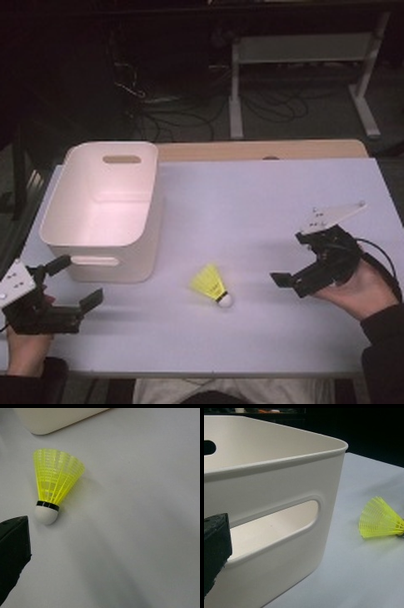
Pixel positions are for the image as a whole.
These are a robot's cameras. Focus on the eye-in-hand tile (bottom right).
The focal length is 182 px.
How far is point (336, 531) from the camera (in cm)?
29.4
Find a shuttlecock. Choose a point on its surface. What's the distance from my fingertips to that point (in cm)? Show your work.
Where the fingertips would meet: at (318, 520), depth ≈ 11.4 cm
Shuttlecock: at (381, 520), depth ≈ 26.9 cm
Ahead = object depth − fingertip depth = 26.9 − 11.4 = 15.5 cm
Right of the fingertips ≈ 10.7 cm
Down from the fingertips ≈ 1.0 cm
Distance = √(ahead² + right² + down²) = √(15.5² + 10.7² + 1.0²) = 18.9 cm
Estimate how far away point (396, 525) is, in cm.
27.1
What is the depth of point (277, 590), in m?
0.181
